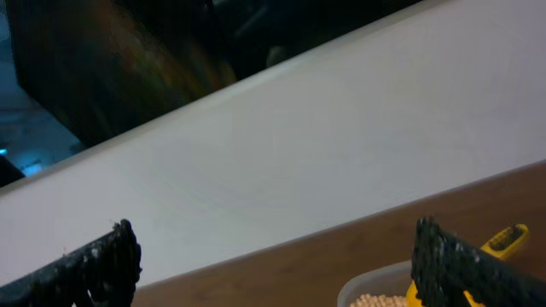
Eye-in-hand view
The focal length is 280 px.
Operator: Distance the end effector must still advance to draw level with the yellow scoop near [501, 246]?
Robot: Still 12.5 cm.
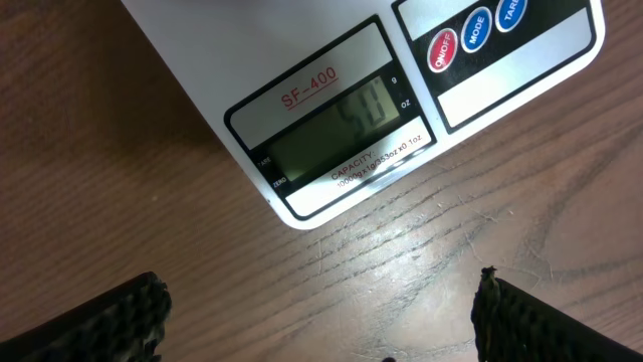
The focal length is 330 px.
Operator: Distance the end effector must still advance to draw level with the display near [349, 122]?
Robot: Still 5.6 cm.
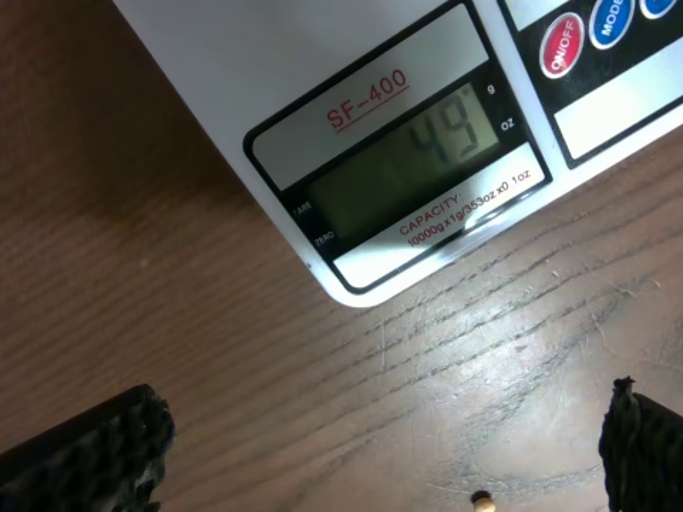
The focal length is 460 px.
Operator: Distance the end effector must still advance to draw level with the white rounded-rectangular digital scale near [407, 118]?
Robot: Still 5.5 cm.
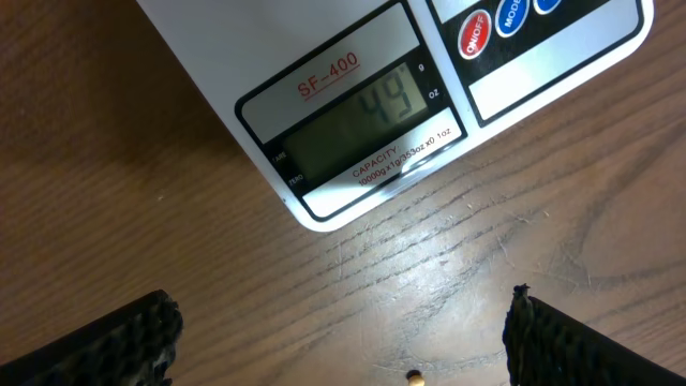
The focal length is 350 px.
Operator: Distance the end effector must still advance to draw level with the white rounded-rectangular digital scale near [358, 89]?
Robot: Still 5.5 cm.
